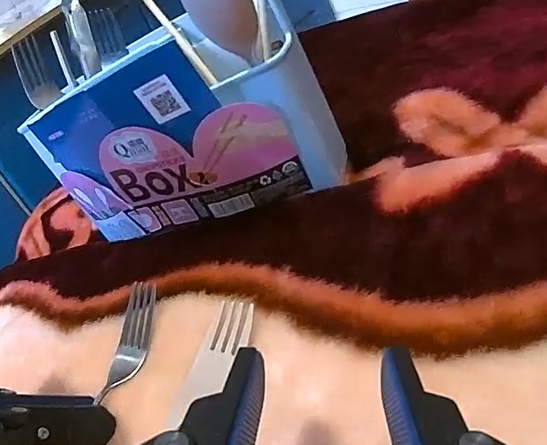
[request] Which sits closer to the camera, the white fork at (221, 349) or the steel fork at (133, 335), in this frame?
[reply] The white fork
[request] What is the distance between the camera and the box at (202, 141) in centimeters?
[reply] Roughly 22 centimetres
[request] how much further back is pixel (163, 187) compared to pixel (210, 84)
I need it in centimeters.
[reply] Roughly 4 centimetres
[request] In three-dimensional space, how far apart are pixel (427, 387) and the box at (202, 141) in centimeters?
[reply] Roughly 16 centimetres
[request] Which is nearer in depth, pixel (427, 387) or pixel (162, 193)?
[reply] Pixel (427, 387)
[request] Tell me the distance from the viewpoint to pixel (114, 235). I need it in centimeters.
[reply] Roughly 31 centimetres
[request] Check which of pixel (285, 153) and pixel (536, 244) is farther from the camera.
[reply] Pixel (285, 153)
